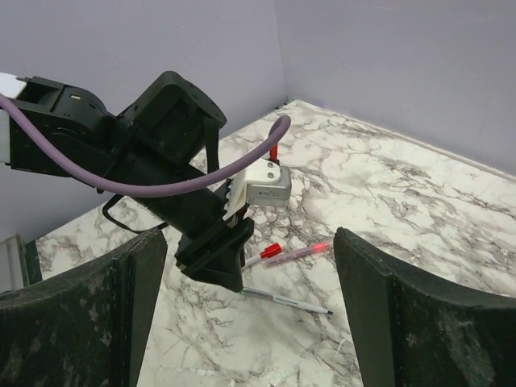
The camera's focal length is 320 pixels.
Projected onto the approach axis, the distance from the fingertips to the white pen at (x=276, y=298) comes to 9.1 cm.
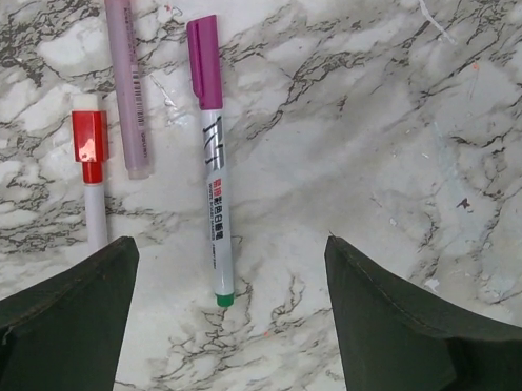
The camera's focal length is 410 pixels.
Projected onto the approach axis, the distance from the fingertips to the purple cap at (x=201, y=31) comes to 8.8 cm.
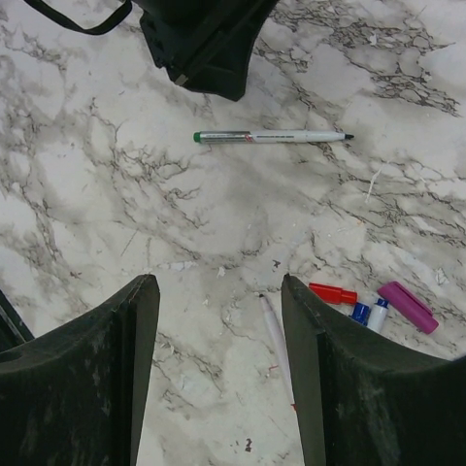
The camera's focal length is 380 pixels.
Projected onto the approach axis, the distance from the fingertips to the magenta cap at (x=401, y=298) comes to 5.0 cm.
